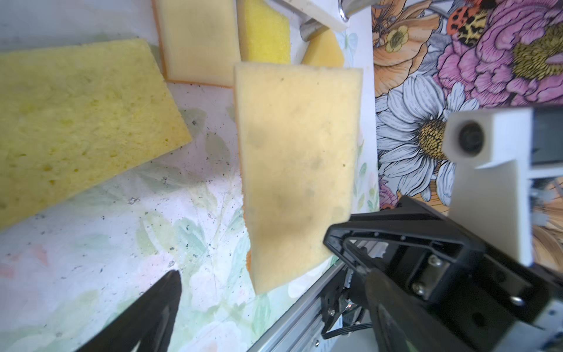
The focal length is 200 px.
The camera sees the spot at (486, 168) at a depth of 12.2 centimetres.
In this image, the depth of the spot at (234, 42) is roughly 19.5 centimetres.
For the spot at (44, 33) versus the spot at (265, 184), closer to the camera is the spot at (265, 184).
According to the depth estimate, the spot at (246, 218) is 10.4 centimetres from the camera.
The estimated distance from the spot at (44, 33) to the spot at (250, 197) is 16.1 centimetres.
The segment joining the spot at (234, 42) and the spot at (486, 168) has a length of 21.9 centimetres.
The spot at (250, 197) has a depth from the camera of 10.1 centimetres.
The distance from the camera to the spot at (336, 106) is 10.7 centimetres.
